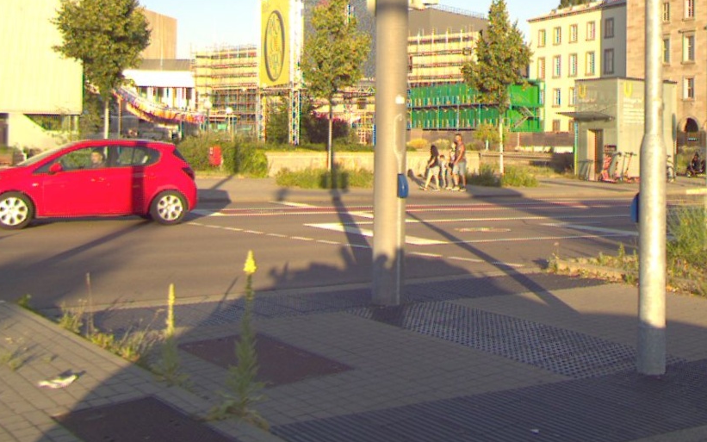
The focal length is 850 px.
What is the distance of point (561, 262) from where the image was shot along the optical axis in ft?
29.6

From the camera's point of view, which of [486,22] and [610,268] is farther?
[486,22]

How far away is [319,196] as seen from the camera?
2424cm

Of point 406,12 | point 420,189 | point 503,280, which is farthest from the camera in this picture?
point 420,189

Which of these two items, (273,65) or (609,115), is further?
(273,65)

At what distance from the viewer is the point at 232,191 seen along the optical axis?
24.3 m

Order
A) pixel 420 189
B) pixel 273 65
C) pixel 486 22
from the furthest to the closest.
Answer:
pixel 273 65 → pixel 486 22 → pixel 420 189

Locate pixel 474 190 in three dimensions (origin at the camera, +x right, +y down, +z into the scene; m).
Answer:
(3.85, -0.92, 26.88)

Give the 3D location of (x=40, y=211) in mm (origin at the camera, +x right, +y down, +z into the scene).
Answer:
(-5105, -188, 14381)

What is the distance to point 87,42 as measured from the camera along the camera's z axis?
81.4ft

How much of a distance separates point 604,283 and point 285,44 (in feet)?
122

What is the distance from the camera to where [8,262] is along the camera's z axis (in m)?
10.3

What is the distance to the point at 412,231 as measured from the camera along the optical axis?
1381 centimetres

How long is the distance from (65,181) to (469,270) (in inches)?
321

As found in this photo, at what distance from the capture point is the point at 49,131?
42.9m

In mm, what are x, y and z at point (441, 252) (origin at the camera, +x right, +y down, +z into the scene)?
(1134, 375, 10928)

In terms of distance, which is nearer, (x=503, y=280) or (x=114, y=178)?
(x=503, y=280)

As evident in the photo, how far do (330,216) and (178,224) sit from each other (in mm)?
3333

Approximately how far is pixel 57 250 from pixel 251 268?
130 inches

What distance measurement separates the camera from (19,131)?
50.3 metres

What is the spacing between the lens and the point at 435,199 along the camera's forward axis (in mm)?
23746

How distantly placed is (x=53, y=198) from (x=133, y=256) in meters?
4.29

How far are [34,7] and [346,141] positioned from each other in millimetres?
22756
